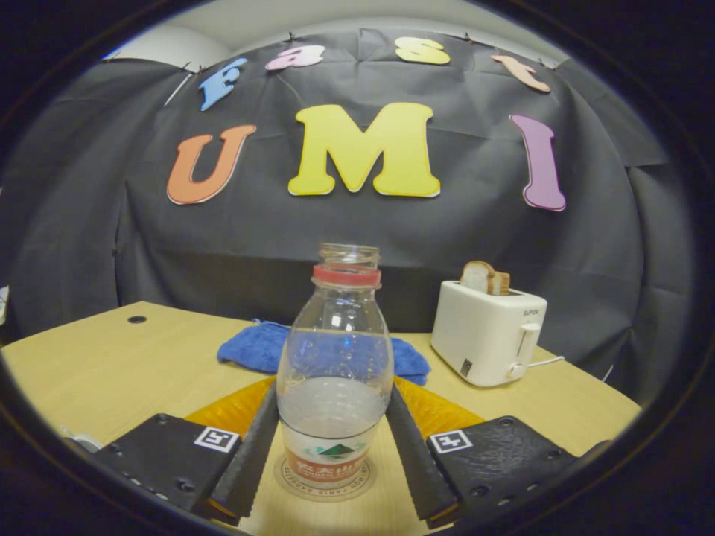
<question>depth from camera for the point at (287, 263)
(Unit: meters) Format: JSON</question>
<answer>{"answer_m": 0.534}</answer>
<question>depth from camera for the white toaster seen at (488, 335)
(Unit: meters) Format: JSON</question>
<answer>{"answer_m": 0.300}</answer>
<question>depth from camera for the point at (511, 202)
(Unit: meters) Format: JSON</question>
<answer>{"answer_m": 0.443}</answer>
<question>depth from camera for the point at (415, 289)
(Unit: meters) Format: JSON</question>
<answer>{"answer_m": 0.517}</answer>
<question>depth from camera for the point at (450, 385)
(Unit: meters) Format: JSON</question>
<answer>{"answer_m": 0.323}</answer>
